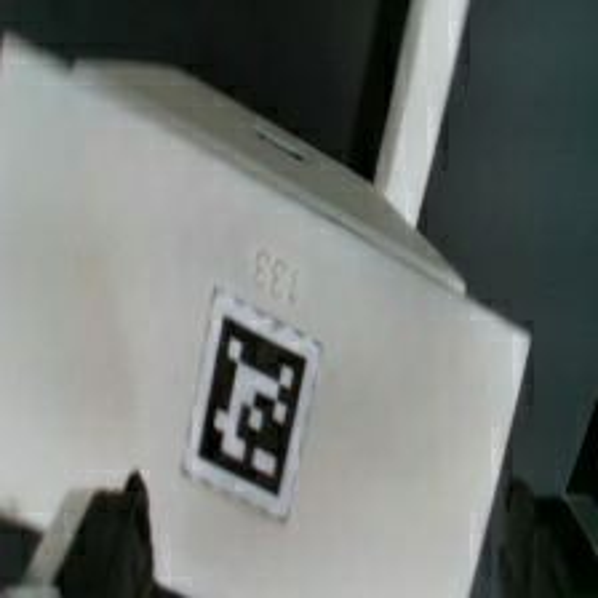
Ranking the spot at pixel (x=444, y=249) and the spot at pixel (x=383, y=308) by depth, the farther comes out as the spot at pixel (x=444, y=249).
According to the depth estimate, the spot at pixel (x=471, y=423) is 0.10 m from the camera.
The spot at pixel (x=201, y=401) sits 0.10 m from the camera.
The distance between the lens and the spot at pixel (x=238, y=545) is 0.10 m.
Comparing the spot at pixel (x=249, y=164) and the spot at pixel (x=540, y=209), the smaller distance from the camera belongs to the spot at pixel (x=249, y=164).
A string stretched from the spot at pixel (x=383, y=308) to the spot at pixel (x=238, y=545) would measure 0.05 m.
